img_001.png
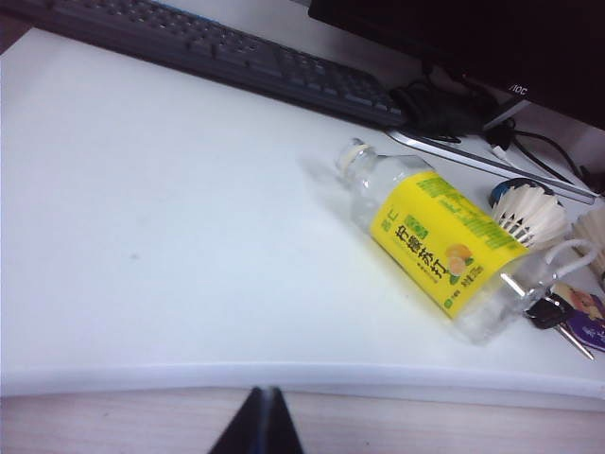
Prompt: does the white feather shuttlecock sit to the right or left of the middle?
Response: Right

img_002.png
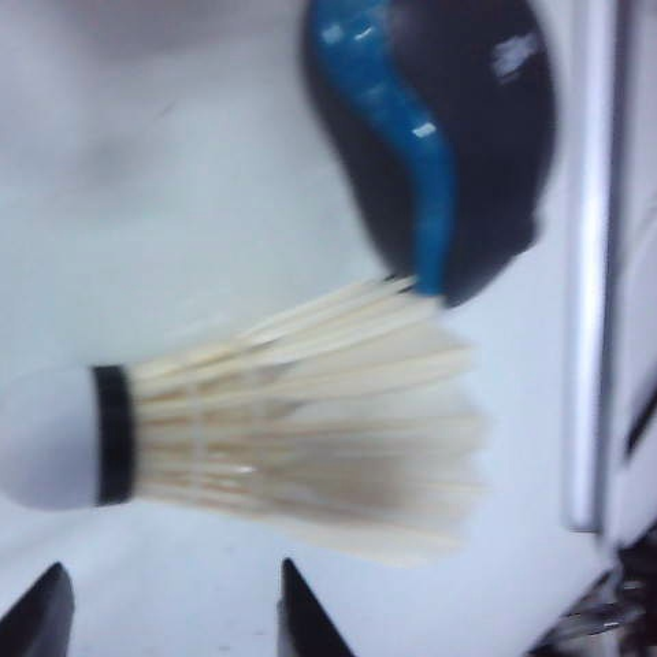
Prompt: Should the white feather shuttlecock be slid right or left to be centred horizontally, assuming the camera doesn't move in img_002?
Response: Right

